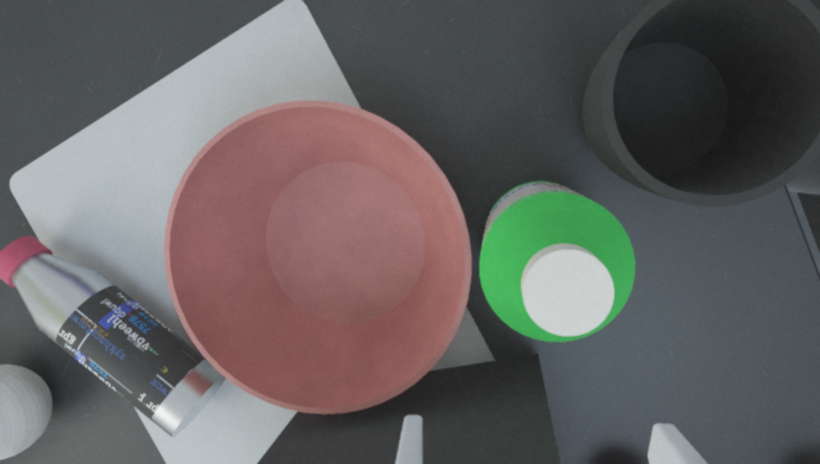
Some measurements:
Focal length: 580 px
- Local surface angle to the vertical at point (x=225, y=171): 21°
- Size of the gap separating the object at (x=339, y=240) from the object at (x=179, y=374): 4 cm
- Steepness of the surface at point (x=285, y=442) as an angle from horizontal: 90°
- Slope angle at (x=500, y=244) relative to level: 57°
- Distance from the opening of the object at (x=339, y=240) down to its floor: 6 cm
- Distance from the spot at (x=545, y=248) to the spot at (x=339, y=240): 16 cm
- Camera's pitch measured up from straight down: 12°
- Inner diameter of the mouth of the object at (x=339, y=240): 15 cm
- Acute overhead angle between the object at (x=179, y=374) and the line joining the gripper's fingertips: 36°
